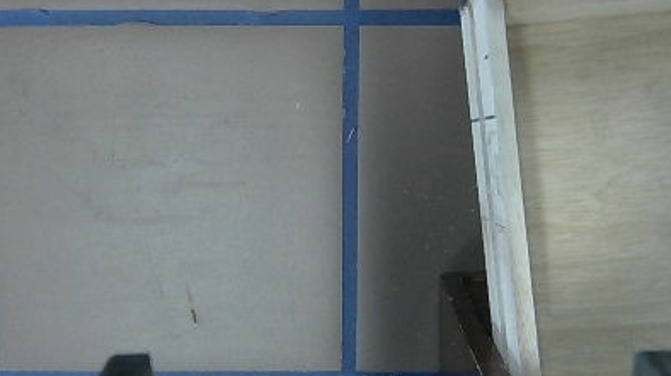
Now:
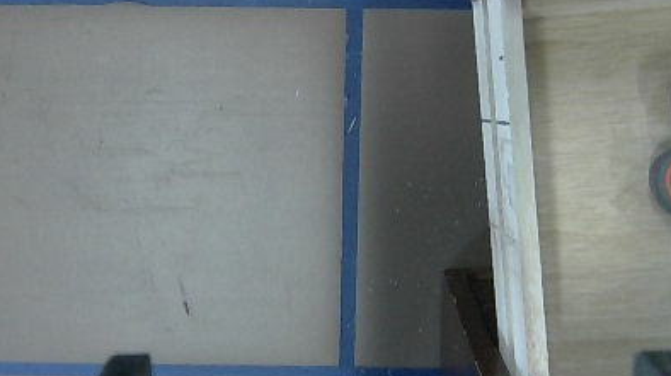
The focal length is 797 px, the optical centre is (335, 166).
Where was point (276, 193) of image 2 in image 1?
[279, 202]
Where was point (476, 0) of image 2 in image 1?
[462, 9]
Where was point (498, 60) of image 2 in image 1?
[483, 59]
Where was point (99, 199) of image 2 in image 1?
[110, 210]
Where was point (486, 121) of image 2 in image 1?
[475, 121]
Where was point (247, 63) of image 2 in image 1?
[251, 79]
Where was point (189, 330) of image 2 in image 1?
[196, 337]
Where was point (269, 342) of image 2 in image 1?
[274, 348]
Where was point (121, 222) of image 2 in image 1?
[131, 232]
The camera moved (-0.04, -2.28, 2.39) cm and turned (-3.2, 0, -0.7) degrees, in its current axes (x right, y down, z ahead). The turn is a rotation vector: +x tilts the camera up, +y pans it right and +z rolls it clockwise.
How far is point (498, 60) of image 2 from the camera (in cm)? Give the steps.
Match in image 1: (483, 59)
Lens distortion: small
Without the rotation = (483, 59) rotated by (3.2, 0, 0.7) degrees = (486, 15)
Parallax in y = 15 − 60 = -45 px
Pixels from centre = 15 − 166 = -151 px
Depth = (focal length × move down − pixels from centre × move ahead) ÷ parallax = (797 × (-2.28) − (-151) × 2.39) ÷ (-45) = (-1817.16 − (-360.89)) ÷ (-45) = -1456.27 ÷ (-45) = 32.4 cm
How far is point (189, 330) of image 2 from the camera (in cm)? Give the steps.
Match in image 1: (196, 337)
Lens distortion: small
Without the rotation = (196, 337) rotated by (3.2, 0, 0.7) degrees = (196, 289)
Parallax in y = 289 − 330 = -41 px
Pixels from centre = 289 − 166 = 123 px
Depth = (focal length × move down − pixels from centre × move ahead) ÷ parallax = (797 × (-2.28) − 123 × 2.39) ÷ (-41) = (-1817.16 − 293.97) ÷ (-41) = -2111.13 ÷ (-41) = 51.5 cm
